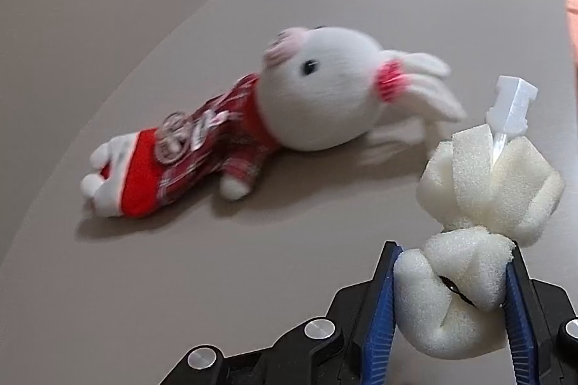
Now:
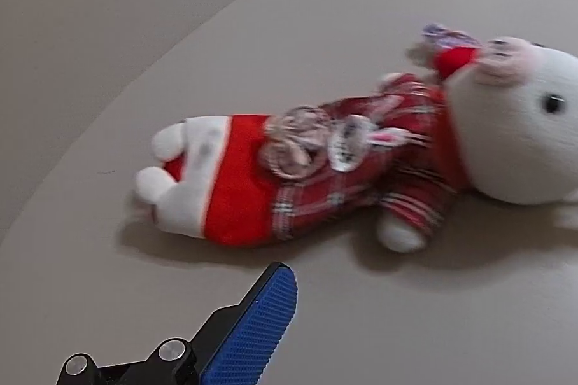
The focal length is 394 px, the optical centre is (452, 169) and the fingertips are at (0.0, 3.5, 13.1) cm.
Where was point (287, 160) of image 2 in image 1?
[167, 150]
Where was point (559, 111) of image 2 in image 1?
[314, 71]
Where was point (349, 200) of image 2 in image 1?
[197, 168]
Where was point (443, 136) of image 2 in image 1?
[249, 110]
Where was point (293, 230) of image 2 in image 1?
[169, 195]
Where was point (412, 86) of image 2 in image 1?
[250, 82]
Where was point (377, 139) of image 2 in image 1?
[213, 122]
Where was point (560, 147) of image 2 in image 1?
[316, 97]
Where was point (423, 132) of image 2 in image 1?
[238, 110]
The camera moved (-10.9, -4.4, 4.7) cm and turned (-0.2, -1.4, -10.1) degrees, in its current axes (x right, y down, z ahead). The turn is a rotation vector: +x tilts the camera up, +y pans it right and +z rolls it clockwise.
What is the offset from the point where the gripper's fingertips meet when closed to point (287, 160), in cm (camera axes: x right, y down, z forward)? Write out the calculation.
Same point in image 1: (167, 150)
Lens distortion: too large to triangulate
Depth ~ 18.2 cm
Right of the camera ~ -8.2 cm
Down from the camera ~ -0.4 cm
From the fingertips = (right, down, depth) - fingertips = (-8.2, -0.4, 18.2) - (0.0, 3.5, 13.1) = (-8.2, -3.9, 5.1) cm
Would closing now pinch that exact spot? no
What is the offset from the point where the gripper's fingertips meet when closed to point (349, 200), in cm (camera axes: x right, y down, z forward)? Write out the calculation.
Same point in image 1: (197, 168)
Lens distortion: too large to triangulate
Depth ~ 17.7 cm
Right of the camera ~ -4.8 cm
Down from the camera ~ 1.4 cm
From the fingertips = (right, down, depth) - fingertips = (-4.8, 1.4, 17.7) - (0.0, 3.5, 13.1) = (-4.8, -2.1, 4.6) cm
Would closing now pinch that exact spot? no
